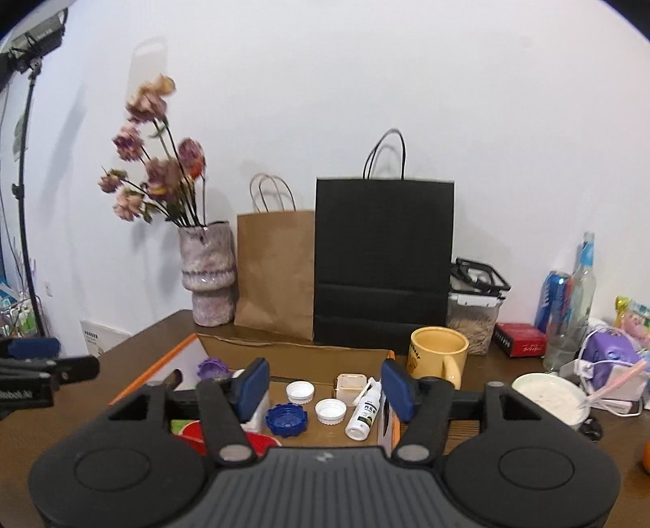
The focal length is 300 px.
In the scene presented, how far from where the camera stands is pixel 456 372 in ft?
1.25

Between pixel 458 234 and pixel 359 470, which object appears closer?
pixel 359 470

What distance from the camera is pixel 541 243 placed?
533 mm

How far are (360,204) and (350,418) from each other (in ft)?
1.17

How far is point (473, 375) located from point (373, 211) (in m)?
0.34

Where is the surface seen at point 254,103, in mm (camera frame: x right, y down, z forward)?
(-172, -456, 611)

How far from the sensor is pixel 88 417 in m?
0.33

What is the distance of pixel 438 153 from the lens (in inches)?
21.51

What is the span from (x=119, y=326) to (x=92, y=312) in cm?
20.9

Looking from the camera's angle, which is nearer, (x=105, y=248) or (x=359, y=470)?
(x=359, y=470)

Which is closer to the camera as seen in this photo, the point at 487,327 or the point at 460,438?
the point at 460,438

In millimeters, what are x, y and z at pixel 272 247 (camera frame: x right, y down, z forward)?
(-114, -97, 639)

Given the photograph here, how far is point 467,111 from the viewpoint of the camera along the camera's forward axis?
0.50 metres

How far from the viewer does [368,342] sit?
0.58 metres

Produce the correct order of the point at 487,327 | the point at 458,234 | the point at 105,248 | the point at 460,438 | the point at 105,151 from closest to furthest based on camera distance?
the point at 460,438 < the point at 487,327 < the point at 458,234 < the point at 105,151 < the point at 105,248

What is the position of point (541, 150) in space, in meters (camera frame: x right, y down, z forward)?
(0.462, -0.305, 0.471)

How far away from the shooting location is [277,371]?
479 mm

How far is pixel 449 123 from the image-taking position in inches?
20.45

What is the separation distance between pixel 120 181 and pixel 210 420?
2.619 ft

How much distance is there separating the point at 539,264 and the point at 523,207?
0.432 feet

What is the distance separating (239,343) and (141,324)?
69.3 cm

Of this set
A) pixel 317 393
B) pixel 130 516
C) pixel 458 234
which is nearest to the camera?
pixel 130 516

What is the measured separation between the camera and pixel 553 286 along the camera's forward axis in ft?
1.68
